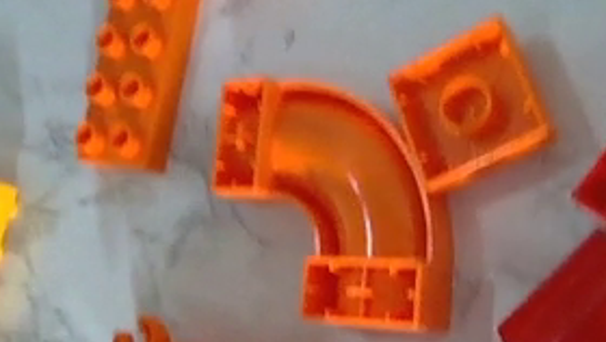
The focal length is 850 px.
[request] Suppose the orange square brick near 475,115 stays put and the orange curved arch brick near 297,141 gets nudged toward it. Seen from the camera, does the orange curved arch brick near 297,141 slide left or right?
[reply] right
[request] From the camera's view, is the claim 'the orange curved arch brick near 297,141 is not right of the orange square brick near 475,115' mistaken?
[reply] no
